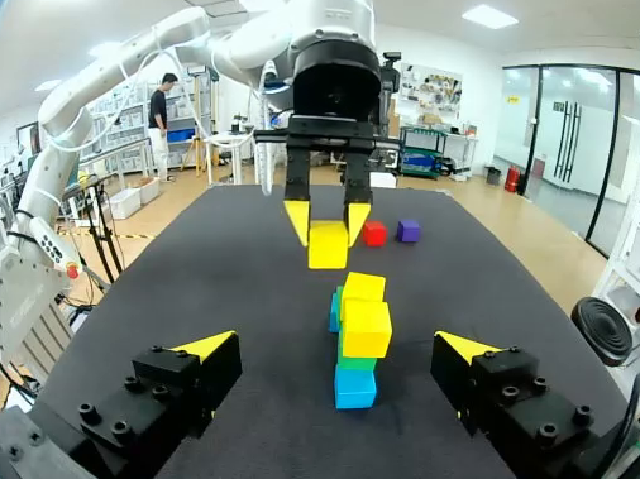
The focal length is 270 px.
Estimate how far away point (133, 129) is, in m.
3.350
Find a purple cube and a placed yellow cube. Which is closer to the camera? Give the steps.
Purple cube: pixel (409, 229), depth ≈ 45.2 cm
Placed yellow cube: pixel (361, 286), depth ≈ 20.5 cm
Comparison: 20.5 < 45.2
Closer to the camera: placed yellow cube
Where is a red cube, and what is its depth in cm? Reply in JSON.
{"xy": [376, 233], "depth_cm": 43.5}
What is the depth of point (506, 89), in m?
3.733
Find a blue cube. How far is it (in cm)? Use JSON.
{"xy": [356, 387], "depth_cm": 18.4}
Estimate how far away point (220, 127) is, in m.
3.838
